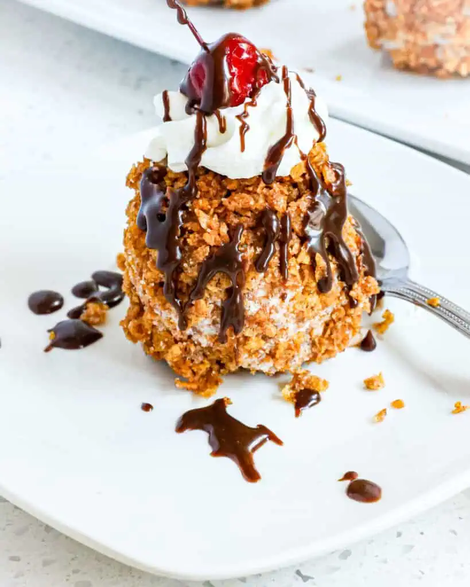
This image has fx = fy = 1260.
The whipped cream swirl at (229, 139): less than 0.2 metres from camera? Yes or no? no
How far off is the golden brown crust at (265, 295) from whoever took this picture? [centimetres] 36.6 centimetres
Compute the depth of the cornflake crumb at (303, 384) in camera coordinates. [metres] 0.380 metres
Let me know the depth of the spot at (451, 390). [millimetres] 374 millimetres
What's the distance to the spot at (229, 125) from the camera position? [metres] 0.355 metres
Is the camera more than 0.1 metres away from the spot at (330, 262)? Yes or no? yes
